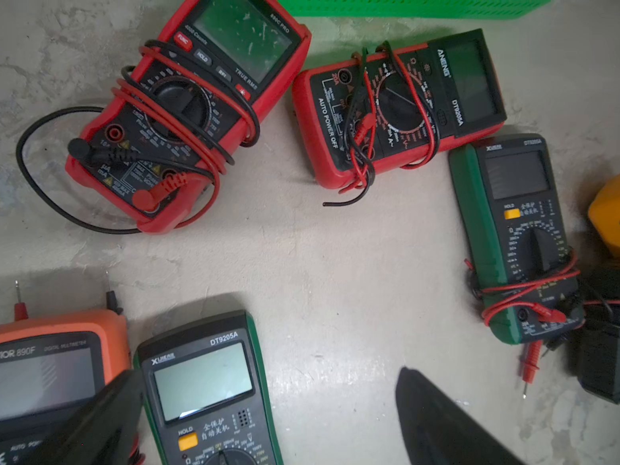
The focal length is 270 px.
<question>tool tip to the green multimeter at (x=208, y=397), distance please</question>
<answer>115 mm</answer>
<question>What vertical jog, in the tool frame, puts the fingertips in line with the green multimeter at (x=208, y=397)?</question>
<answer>92 mm down</answer>
